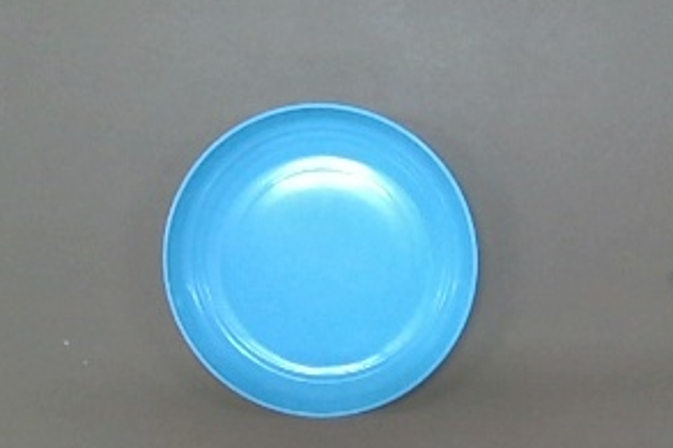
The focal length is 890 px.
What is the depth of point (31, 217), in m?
0.58
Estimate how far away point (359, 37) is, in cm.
56.6
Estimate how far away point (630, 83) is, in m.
0.57
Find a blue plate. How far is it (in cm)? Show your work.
Location: (325, 260)
Opposite edges: (164, 260), (478, 260)
Apparent span = 478 - 164 = 314 px
True span ≈ 19.8 cm
Depth = focal length × true span / apparent span = 890 × 19.8 / 314 = 56.1 cm
